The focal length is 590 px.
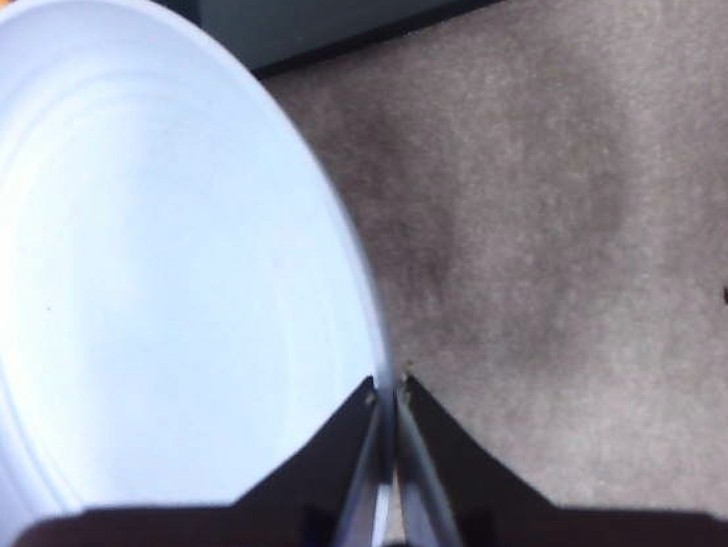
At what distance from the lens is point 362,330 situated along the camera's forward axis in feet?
0.50

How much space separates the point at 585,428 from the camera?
0.20m

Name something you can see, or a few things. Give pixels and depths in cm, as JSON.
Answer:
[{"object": "blue plate", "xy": [142, 251], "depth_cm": 19.4}]

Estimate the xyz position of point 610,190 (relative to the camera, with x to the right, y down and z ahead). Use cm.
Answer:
(8.4, -2.8, 19.9)

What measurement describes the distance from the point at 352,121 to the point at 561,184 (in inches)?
3.91

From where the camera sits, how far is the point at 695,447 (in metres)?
0.18

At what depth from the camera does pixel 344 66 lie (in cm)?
26.8

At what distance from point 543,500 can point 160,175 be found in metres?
0.15

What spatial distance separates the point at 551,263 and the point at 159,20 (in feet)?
0.47

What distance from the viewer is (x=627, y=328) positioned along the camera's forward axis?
193 millimetres

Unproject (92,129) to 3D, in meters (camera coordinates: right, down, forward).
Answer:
(-0.083, -0.044, 0.187)

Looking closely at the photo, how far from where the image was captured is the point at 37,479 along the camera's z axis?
22.2cm

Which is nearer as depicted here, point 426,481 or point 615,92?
point 426,481

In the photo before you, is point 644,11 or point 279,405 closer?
point 279,405

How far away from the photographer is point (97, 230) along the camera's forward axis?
20.0cm

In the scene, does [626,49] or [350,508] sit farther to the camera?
[626,49]

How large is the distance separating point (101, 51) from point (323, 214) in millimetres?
79

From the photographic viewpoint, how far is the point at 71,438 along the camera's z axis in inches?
8.70
